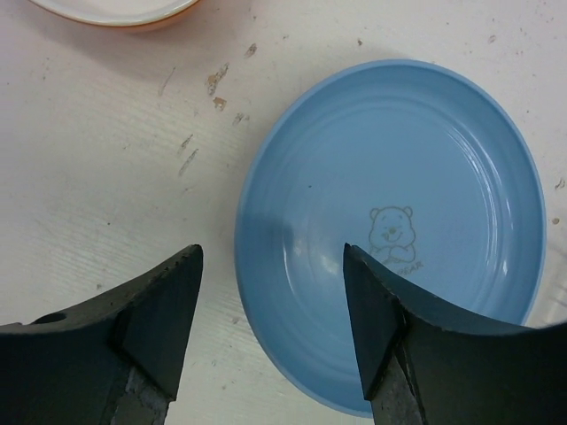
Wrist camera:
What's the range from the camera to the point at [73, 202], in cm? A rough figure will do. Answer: Around 20 cm.
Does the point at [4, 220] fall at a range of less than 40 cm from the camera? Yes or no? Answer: Yes.
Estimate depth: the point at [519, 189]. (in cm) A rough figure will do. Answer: Around 22 cm.
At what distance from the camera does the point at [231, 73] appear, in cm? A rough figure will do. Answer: Around 21 cm.
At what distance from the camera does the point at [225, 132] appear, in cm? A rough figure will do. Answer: Around 21 cm.
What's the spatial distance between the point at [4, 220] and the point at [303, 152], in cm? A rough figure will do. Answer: Around 17 cm.
